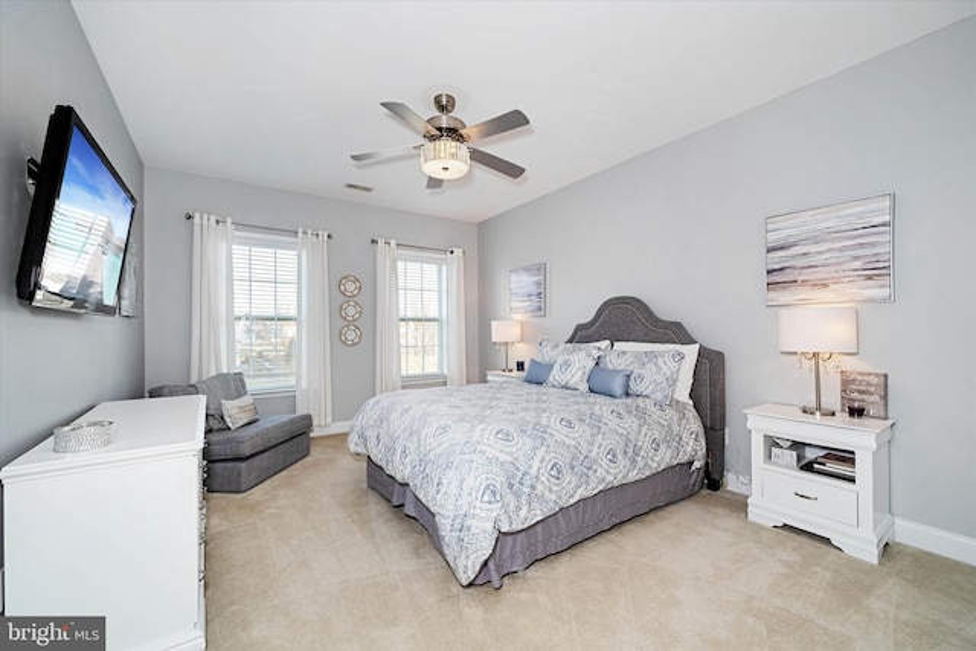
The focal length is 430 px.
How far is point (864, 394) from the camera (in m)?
2.678
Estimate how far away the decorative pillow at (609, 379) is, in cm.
340.0
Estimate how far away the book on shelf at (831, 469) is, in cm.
258.2
